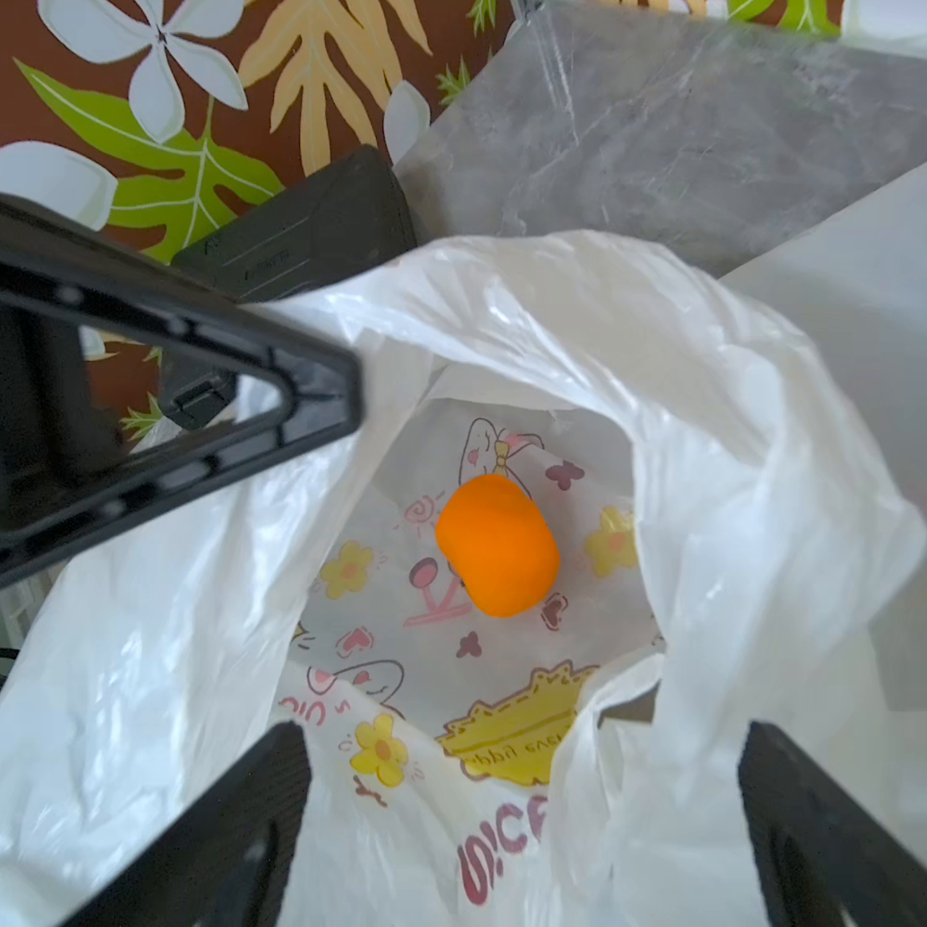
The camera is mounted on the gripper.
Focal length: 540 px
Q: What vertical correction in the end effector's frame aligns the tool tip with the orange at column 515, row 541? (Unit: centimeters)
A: You'd move 6 cm down.
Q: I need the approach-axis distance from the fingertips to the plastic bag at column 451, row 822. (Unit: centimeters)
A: The plastic bag at column 451, row 822: 7 cm.
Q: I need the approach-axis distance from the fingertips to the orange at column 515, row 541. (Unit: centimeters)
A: The orange at column 515, row 541: 15 cm.
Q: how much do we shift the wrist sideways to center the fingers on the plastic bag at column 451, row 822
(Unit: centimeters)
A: From here, 3 cm left.
